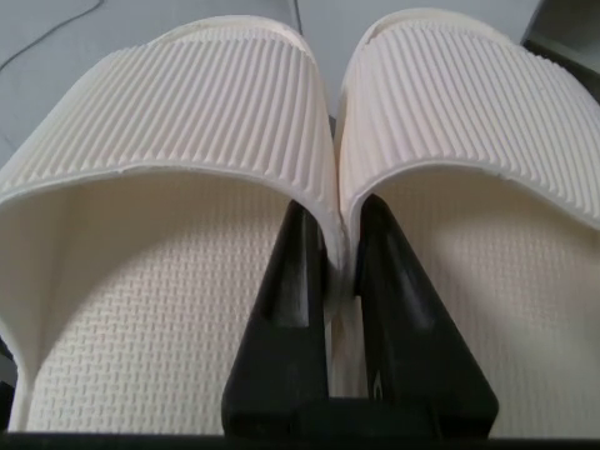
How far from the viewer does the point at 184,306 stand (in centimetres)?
12.3

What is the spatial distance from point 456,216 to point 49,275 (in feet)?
0.45

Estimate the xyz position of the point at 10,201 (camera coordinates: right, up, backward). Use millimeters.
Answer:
(-78, 6, -111)

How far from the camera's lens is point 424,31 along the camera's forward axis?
0.16m

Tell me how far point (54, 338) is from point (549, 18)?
516mm

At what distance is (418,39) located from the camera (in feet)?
0.51

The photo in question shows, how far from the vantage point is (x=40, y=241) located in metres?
0.13

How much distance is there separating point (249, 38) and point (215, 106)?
58mm

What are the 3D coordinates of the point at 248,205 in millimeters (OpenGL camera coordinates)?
(-17, 7, -138)

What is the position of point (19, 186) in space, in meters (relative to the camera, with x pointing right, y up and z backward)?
(-0.074, 0.010, -0.107)

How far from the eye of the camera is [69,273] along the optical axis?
0.14 m

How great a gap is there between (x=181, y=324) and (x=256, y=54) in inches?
3.84

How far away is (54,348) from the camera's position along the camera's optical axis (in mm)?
132

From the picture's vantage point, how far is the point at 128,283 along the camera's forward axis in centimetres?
13.2

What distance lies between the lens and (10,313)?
125 millimetres

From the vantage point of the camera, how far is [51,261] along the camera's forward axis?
139mm

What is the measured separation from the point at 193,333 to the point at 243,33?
0.12 metres

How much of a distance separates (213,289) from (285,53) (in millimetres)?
91
